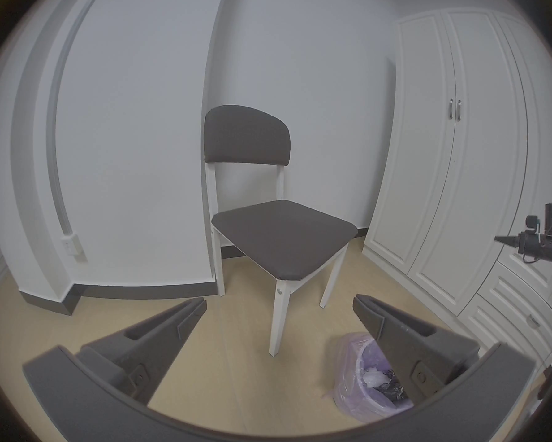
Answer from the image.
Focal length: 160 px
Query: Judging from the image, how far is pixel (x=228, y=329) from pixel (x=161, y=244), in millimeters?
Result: Somewhere around 429 mm.
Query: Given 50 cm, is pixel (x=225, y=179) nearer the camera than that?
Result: No
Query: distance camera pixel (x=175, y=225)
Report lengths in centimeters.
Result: The depth is 53.0 cm.
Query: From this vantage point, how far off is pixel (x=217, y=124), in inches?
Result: Maybe 17.0 in.
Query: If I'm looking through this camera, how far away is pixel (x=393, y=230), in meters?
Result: 0.877 m from the camera.
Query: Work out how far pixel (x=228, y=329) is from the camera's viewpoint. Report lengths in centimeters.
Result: 55.9 cm or so.
